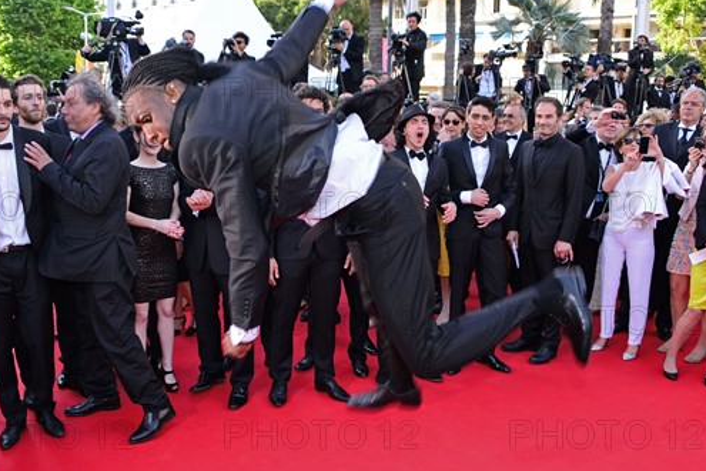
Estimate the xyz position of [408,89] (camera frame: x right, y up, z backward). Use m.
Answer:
(0.71, 1.88, -9.73)

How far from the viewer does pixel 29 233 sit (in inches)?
147

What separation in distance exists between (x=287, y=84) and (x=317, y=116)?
0.79 feet

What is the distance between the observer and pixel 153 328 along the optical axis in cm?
481

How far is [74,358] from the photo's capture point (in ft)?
14.7

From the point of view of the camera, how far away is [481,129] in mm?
5018

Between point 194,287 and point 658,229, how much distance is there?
3.45 meters

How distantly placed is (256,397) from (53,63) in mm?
34776

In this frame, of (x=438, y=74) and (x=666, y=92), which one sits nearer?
(x=666, y=92)

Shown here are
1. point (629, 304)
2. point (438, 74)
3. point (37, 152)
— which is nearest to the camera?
point (37, 152)

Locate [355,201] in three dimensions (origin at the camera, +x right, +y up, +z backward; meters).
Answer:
(0.01, 0.11, -2.58)

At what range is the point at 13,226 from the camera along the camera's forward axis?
146 inches

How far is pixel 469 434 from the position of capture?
12.7ft

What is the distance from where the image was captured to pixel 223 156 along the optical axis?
2294mm

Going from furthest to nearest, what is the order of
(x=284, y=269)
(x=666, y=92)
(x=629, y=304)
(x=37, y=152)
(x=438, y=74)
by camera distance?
(x=438, y=74) → (x=666, y=92) → (x=629, y=304) → (x=284, y=269) → (x=37, y=152)

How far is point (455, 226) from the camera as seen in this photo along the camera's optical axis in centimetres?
509

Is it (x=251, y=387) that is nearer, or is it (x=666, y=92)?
(x=251, y=387)

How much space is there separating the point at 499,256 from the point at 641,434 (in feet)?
5.13

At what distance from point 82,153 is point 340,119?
164cm

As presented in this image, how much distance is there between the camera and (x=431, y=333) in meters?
2.76

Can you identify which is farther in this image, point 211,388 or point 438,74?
point 438,74

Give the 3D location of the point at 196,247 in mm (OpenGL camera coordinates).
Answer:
(-920, -71, -4454)

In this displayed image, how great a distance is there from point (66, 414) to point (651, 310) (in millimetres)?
4289
